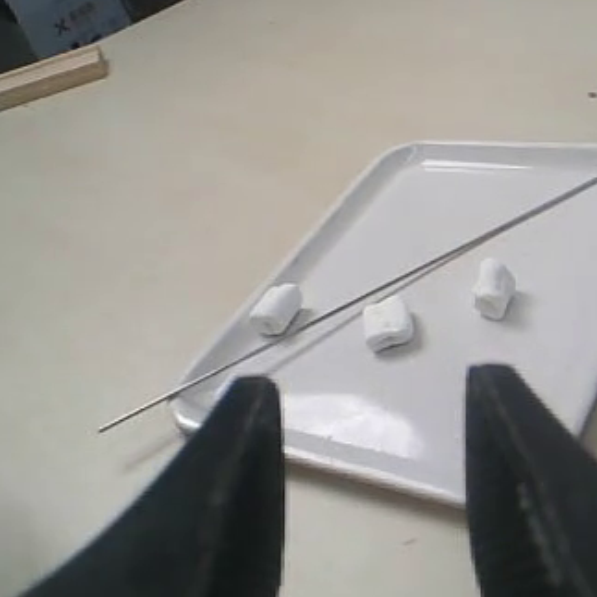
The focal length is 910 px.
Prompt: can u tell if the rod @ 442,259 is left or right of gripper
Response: Right.

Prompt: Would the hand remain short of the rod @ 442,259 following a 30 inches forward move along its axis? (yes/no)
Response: No.

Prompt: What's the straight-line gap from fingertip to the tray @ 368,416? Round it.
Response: 11 inches.

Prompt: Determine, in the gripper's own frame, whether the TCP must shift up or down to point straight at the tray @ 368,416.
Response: Down.

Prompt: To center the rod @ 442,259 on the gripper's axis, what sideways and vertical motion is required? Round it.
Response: 2 inches right; 5 inches down.

